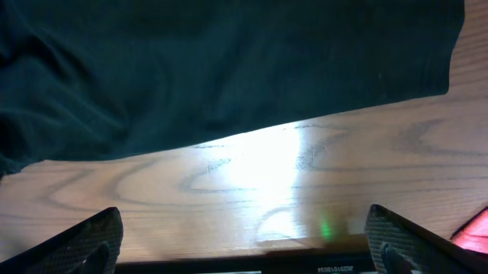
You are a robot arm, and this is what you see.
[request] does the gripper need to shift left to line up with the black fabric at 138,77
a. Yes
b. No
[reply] a
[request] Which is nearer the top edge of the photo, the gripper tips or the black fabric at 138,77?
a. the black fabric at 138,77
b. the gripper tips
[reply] a
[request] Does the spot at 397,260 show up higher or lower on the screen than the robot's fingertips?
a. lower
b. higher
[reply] a
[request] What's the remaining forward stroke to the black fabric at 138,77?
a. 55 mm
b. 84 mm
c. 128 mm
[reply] c
